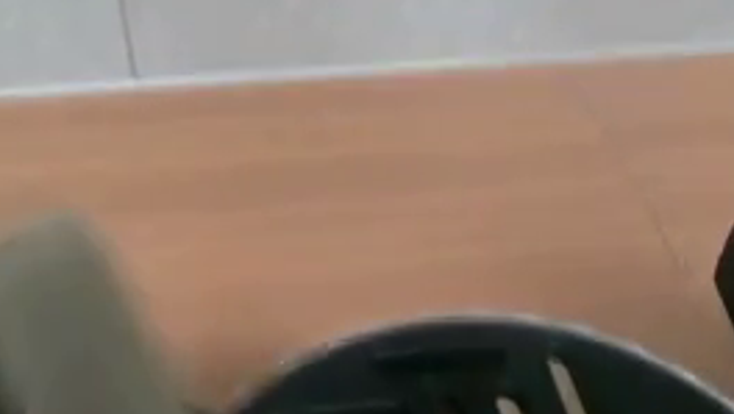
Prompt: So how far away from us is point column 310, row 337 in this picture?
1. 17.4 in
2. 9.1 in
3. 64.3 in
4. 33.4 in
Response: 1.

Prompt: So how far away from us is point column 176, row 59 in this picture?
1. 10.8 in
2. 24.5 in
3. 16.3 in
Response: 2.

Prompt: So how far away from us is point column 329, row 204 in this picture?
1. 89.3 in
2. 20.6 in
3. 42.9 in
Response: 2.

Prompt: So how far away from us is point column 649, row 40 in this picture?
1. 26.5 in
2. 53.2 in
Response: 1.

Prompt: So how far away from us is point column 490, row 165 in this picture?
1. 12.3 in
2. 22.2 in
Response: 2.

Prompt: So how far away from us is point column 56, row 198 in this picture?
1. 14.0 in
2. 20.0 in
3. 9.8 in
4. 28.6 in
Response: 2.

